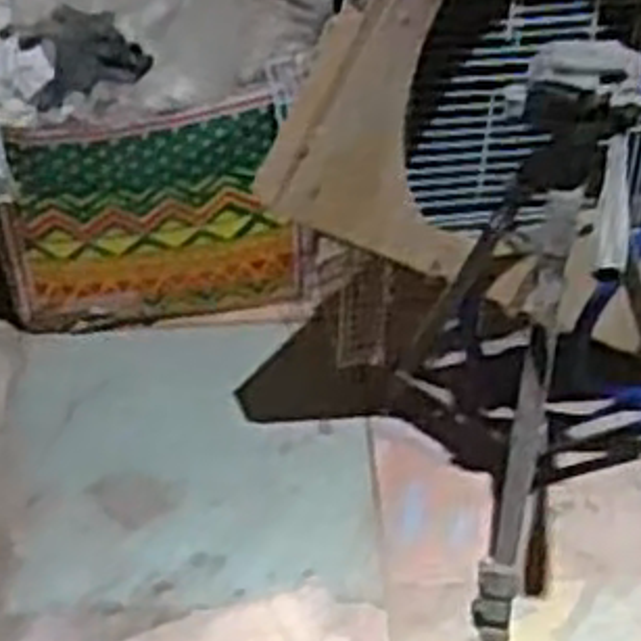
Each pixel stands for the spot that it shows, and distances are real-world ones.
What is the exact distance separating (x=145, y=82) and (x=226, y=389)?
0.34m

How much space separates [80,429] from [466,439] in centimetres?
41.3

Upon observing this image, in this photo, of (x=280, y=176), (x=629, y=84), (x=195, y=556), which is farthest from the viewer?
(x=195, y=556)

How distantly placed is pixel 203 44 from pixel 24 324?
1.245 ft

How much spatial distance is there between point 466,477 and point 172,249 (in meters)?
0.40

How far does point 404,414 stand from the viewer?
4.678 feet

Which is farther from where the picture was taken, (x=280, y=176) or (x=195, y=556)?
(x=195, y=556)

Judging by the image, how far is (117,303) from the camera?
4.997 feet

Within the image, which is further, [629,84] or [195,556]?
[195,556]

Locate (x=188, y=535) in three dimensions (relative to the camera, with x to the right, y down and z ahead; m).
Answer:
(-0.134, 0.219, 1.359)

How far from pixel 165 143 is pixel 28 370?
32.4 centimetres

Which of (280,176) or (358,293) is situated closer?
(280,176)

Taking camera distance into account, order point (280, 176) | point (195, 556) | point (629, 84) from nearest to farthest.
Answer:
1. point (629, 84)
2. point (280, 176)
3. point (195, 556)

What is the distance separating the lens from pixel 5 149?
135.3 cm

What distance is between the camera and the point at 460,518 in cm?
134.5

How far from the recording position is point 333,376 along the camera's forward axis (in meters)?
1.44

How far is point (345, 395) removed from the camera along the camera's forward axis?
143.9cm

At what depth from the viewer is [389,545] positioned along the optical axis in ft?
4.38

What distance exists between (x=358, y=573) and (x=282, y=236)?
39.6cm

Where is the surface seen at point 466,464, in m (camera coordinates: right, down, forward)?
(0.152, 0.150, 1.408)

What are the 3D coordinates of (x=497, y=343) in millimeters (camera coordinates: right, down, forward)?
(177, 24, 1371)

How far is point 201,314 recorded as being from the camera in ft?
5.15

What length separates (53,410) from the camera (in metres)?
1.46
